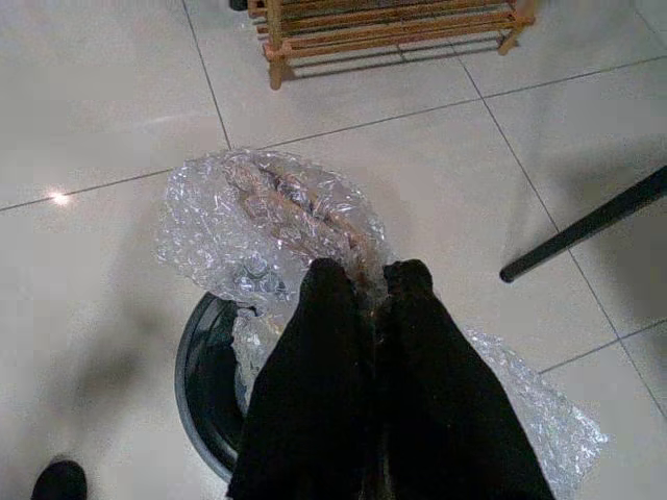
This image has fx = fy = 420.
Out of pixel (x=64, y=440) and pixel (x=220, y=196), closest to the camera is pixel (x=220, y=196).
The camera sees pixel (x=253, y=223) at a depth of 11.9 centimeters.
Checking pixel (x=353, y=242) against pixel (x=449, y=174), the one with less depth is pixel (x=353, y=242).
Pixel (x=628, y=129) has a depth from the camera of 87.4 centimeters.
In camera coordinates, pixel (x=589, y=222) has a depth of 51.5 centimeters.
